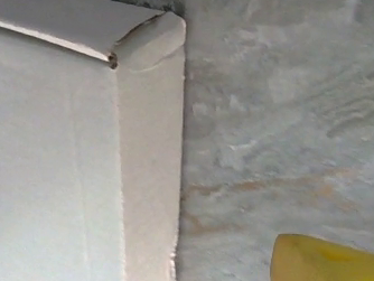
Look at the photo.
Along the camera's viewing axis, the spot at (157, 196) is 14.1 cm out.
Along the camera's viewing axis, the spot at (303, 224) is 13.7 cm out.
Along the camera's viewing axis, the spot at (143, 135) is 11.9 cm out.
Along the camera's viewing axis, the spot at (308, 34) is 10.3 cm out.
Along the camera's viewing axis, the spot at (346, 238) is 13.2 cm out.
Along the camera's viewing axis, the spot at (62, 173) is 12.9 cm out.
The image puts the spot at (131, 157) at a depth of 11.8 cm.
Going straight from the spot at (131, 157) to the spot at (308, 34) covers 5.4 cm.
